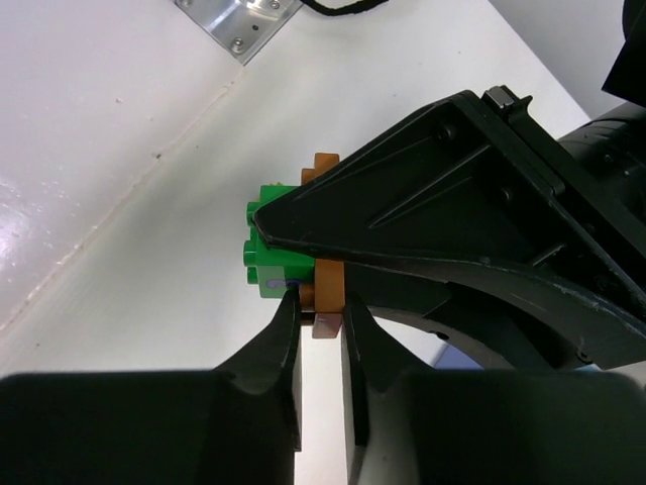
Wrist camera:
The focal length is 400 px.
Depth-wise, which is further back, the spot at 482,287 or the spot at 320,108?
The spot at 320,108.
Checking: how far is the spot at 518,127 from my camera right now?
5.4 inches.
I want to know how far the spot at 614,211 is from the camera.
4.9 inches.
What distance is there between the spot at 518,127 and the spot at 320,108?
12.5 inches.
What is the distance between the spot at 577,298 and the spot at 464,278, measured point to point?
1.2 inches.
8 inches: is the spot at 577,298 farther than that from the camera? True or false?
False.
